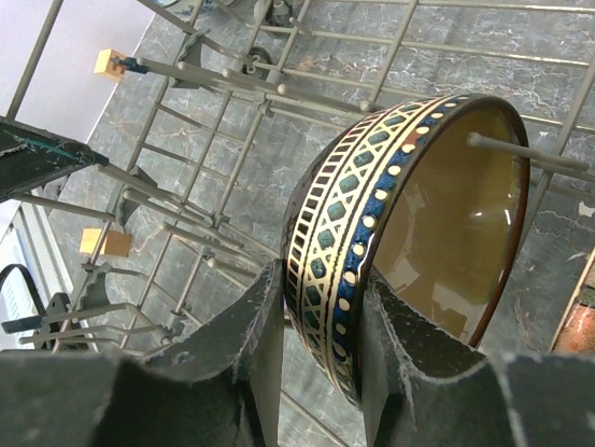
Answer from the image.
Where along the depth axis is the spot at (x=440, y=305), counting from the camera? In inches, please. Answer in a sentence. -> It's about 8 inches away.
What's the 3D distance the spot at (x=209, y=353) to the spot at (x=42, y=163)? In inches, please. Tell me briefly. -> About 10 inches.
Which one is deeper in the image, the spot at (x=549, y=341) or the spot at (x=487, y=23)? Answer in a sentence. -> My answer is the spot at (x=487, y=23).
What is the distance between the camera and the spot at (x=16, y=218)? In inches, please. Tell me briefly. -> 27 inches.
